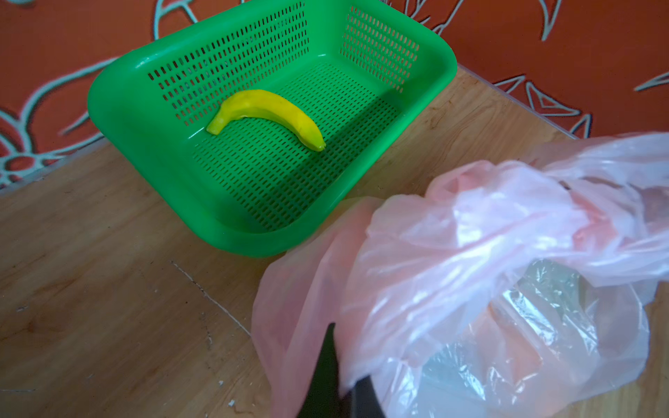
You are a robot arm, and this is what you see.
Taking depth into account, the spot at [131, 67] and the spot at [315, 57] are 11 in apart.
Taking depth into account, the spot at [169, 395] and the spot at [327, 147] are 12 in apart.
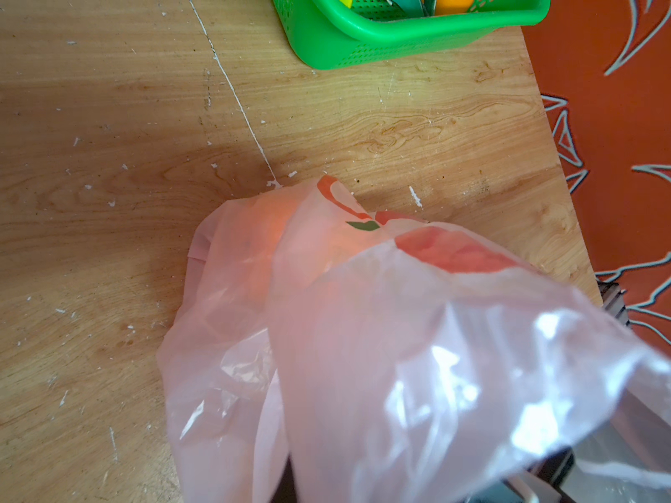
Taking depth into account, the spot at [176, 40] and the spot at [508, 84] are 20 in apart.
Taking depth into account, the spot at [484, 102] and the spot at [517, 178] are 5 in apart.
